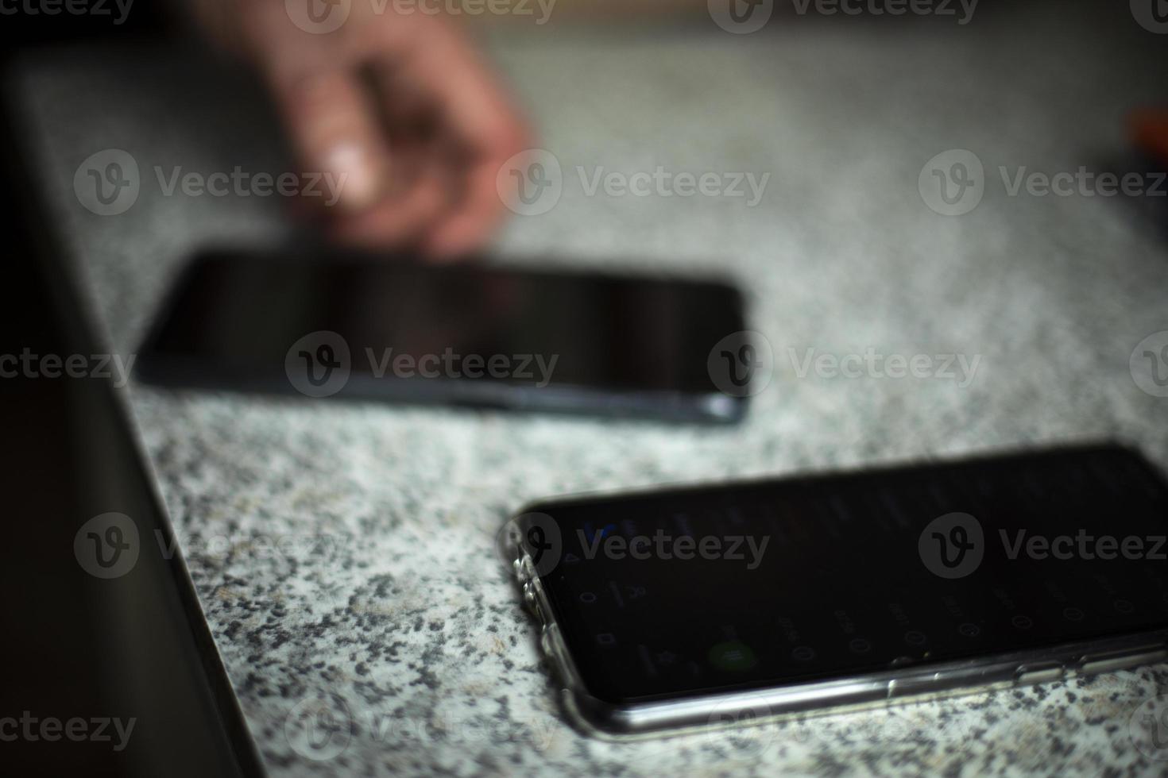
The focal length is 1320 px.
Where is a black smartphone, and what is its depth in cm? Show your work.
Pixel: (451, 333)
Opposite edges: (156, 320), (755, 352)
Span in pixels = sqrt((755 - 156)^2 + (352 - 320)^2) = 600 px
Actual span: about 14.8 cm
Depth = focal length * actual span / span in pixels = 1320 * 14.8 / 600 = 32.6 cm
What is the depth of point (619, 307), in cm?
34.2
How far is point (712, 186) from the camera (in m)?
0.420
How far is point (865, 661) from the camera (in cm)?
25.6
